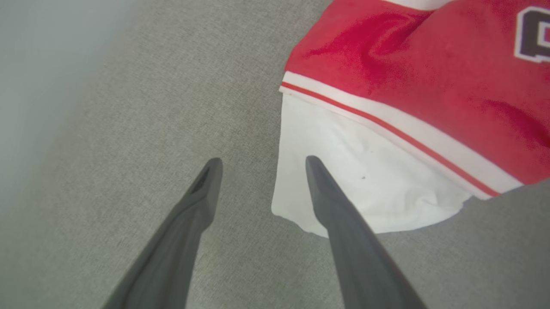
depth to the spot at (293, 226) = 7 in
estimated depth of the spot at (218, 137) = 7 in
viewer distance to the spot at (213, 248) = 7 in
